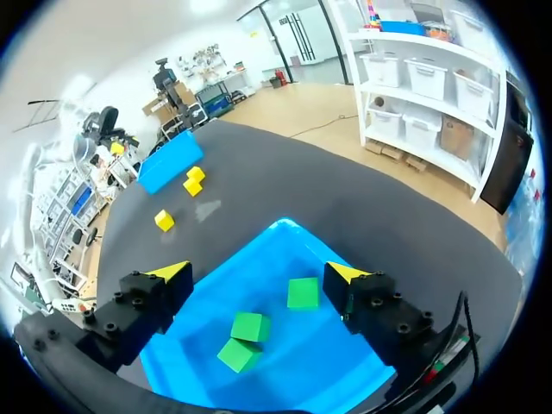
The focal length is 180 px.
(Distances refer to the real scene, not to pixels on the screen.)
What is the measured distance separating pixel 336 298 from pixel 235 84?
4.703 meters

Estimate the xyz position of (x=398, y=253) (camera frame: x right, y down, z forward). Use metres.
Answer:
(0.158, 0.062, 0.168)

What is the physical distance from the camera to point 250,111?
295.4 centimetres

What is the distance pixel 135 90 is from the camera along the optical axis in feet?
8.367

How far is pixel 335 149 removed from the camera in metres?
1.457

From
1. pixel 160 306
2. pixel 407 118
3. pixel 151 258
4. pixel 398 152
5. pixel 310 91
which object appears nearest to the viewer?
pixel 160 306

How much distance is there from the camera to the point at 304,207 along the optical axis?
0.269 m

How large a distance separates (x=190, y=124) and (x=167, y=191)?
2219mm

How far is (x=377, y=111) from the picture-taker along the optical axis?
1.002 metres

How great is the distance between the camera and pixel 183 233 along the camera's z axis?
13.13 inches

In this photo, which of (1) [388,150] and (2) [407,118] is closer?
(2) [407,118]

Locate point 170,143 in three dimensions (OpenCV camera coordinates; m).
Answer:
(-0.350, -0.214, 0.591)

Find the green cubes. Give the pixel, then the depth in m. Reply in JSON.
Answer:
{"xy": [302, 294], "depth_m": 0.154}

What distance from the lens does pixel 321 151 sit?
13.55 inches

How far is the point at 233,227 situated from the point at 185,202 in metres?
0.177

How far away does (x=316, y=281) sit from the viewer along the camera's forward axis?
0.519 feet

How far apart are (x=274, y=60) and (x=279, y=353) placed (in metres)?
4.728
